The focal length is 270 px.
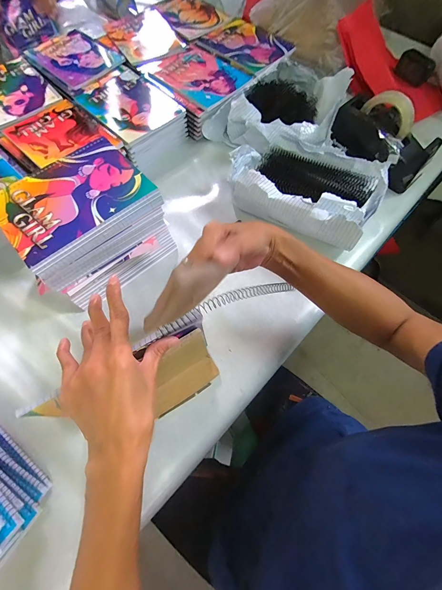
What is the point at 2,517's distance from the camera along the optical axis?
0.292 metres

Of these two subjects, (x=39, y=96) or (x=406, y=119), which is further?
(x=39, y=96)

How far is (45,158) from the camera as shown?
519mm

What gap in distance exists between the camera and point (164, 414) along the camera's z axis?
1.289ft

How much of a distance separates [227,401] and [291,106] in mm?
642

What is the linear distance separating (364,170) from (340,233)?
215 mm

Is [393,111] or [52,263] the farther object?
[393,111]

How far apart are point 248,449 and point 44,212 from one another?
1.872 ft

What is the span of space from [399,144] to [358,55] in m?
0.326

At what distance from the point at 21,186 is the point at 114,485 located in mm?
406

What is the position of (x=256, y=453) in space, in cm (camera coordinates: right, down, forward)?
(7.0, 30.8, 53.2)

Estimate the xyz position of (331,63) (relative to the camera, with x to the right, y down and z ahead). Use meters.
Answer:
(0.272, -0.572, 0.677)

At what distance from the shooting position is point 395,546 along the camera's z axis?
17.8 cm

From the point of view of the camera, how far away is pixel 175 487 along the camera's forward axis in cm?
36.9

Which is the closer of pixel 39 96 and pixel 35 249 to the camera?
pixel 35 249

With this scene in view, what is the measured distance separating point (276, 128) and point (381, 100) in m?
0.202

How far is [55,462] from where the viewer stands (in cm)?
37.8

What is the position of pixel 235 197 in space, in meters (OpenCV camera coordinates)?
(0.028, -0.188, 0.526)

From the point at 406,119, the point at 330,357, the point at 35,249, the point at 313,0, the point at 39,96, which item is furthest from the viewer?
the point at 330,357

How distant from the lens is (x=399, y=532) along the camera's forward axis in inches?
7.18

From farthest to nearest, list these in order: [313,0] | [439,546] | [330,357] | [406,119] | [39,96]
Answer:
1. [330,357]
2. [313,0]
3. [39,96]
4. [406,119]
5. [439,546]

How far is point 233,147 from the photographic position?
0.625 meters

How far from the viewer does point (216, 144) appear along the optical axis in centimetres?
63.7
